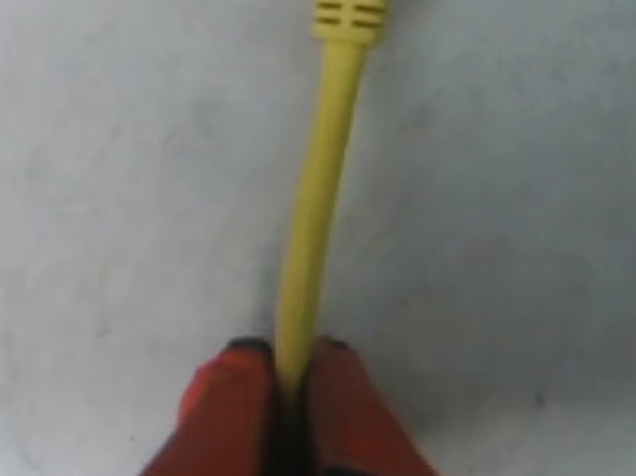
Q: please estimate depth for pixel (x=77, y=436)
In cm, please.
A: 13.1
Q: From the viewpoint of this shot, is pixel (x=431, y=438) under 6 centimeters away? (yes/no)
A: No.
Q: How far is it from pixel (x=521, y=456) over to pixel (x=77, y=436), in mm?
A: 63
